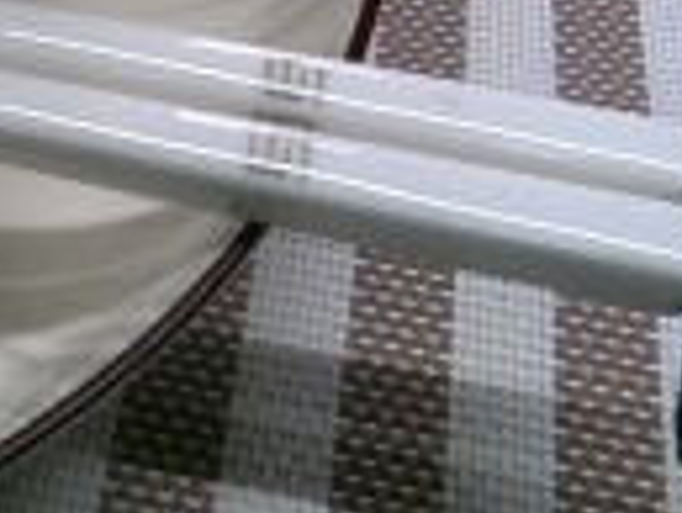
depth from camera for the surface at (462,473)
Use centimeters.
12.4 centimeters

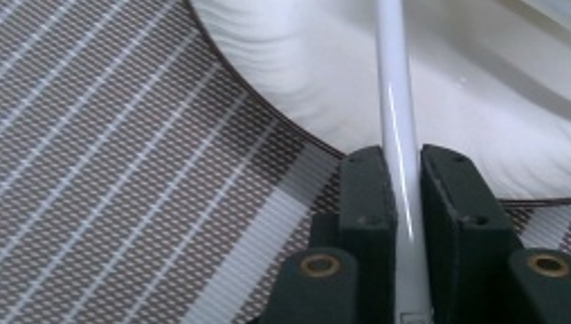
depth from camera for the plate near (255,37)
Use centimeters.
14.0 centimeters

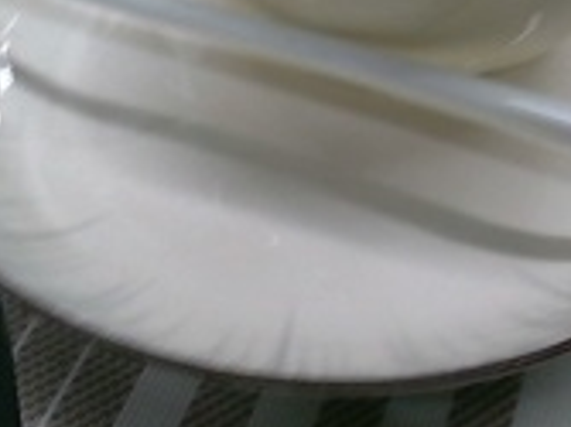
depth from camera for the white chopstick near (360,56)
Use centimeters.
14.0 centimeters

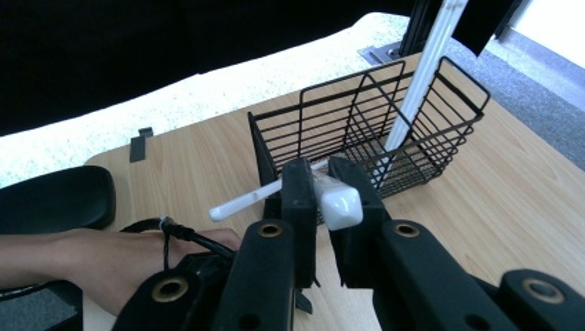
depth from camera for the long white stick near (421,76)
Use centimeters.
30.1 centimeters

